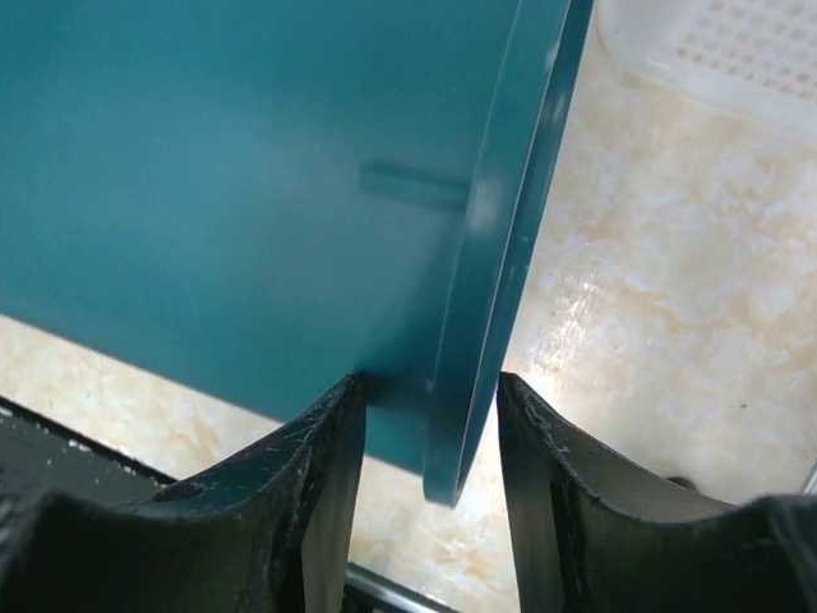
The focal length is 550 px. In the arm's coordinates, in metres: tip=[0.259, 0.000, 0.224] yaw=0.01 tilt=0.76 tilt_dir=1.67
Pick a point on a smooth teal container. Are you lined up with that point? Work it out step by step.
Smooth teal container: pixel (225, 181)
Going straight down, the gripper lands at: (431, 386)
Gap right in the picture ~ -0.048 m
Gap up in the picture ~ 0.052 m
Picture right, in the arm's axes = (cos(yaw), sin(yaw)) = (cos(0.01), sin(0.01)) = (1.000, 0.010)
Picture up, in the arm's axes = (-sin(yaw), cos(yaw)) = (-0.010, 1.000)
Move = gap right * picture right + gap up * picture up = -0.048 * (1.000, 0.010) + 0.052 * (-0.010, 1.000) = (-0.049, 0.052) m
New position = tip + move = (0.259, 0.000) + (-0.049, 0.052) = (0.210, 0.052) m
Distance to move = sqrt((-0.049)**2 + 0.052**2) = 0.071 m
Lined up (within 0.02 m)? 0.071 >= 0.02, so no
